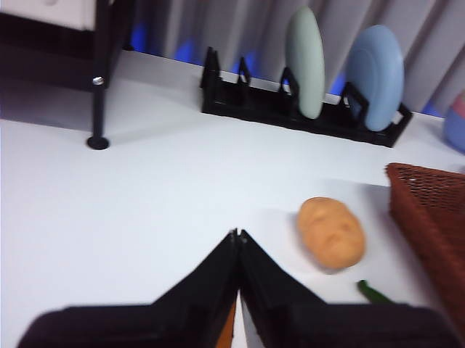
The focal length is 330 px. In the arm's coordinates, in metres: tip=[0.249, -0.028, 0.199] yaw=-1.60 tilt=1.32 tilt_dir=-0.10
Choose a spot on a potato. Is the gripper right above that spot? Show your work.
Potato: pixel (331, 232)
Going straight down, the gripper lands: below the image
Error right in the image ≈ 0.134 m
Error up in the image ≈ 0.151 m
Image right, in the arm's axes = (cos(yaw), sin(yaw)) = (cos(-1.60), sin(-1.60)) = (-0.029, -1.000)
Image up, in the arm's axes = (-sin(yaw), cos(yaw)) = (1.000, -0.029)
Move = error right · image right + error up · image up = 0.134 · (-0.029, -1.000) + 0.151 · (1.000, -0.029) = (0.147, -0.138) m
Target = tip + move = (0.249, -0.028) + (0.147, -0.138) = (0.396, -0.166) m
Length of the move = √(0.147² + (-0.138)²) = 0.202 m
Lined up (within 0.02 m)? 0.202 ≥ 0.02, so no
